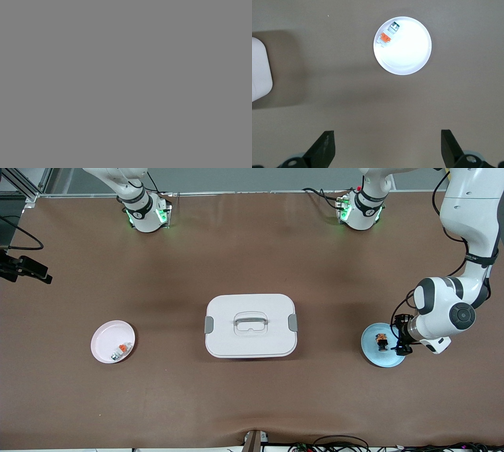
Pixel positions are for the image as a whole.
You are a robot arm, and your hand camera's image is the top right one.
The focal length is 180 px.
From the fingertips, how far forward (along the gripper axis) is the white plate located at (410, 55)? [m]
0.438 m
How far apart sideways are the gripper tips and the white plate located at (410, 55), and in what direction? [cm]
5.0 cm right
